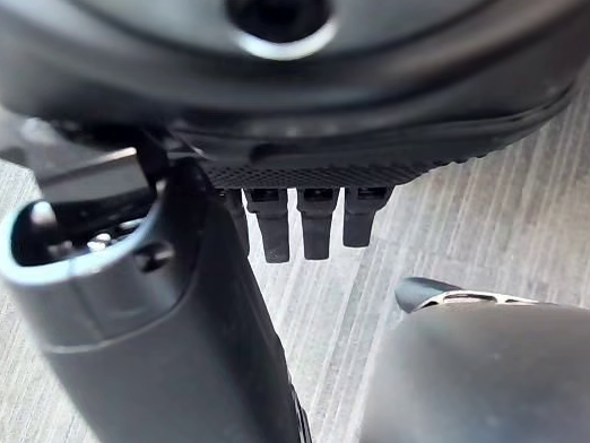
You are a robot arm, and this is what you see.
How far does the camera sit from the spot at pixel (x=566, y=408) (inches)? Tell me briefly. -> The spot at pixel (x=566, y=408) sits 3.1in from the camera.
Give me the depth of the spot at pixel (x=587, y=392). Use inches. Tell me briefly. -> The z-distance from the camera to the spot at pixel (x=587, y=392) is 3.2in.
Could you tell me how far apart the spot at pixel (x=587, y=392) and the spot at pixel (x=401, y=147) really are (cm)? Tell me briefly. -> Going straight from the spot at pixel (x=587, y=392) to the spot at pixel (x=401, y=147) covers 7.6cm.
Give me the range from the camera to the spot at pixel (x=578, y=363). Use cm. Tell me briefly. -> The distance between the lens and the spot at pixel (x=578, y=363) is 9.2cm.
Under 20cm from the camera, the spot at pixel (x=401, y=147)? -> yes
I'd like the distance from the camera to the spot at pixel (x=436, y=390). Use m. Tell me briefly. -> The distance between the lens and the spot at pixel (x=436, y=390) is 0.102m.
